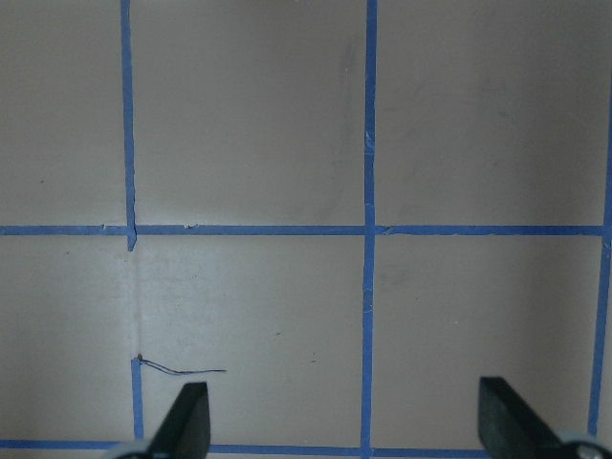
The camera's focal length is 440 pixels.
What depth does the camera see the surface at (x=310, y=366) at? 47.0 cm
The surface at (x=319, y=177) is how far from the surface at (x=428, y=337)? 20.0 cm
Work out how far the surface at (x=198, y=76) is from the camera's viewpoint. 44.1 cm
In this picture, how far from the camera is the surface at (x=543, y=60)? 42.8 cm
The surface at (x=93, y=362) from the surface at (x=206, y=207), distance? 21.0 cm
what is distance between the surface at (x=198, y=76) and the surface at (x=310, y=366) 31.8 cm
Quick one: depth of the surface at (x=206, y=207)? 45.5 cm
Depth estimate for the surface at (x=93, y=362), please. 47.8 cm
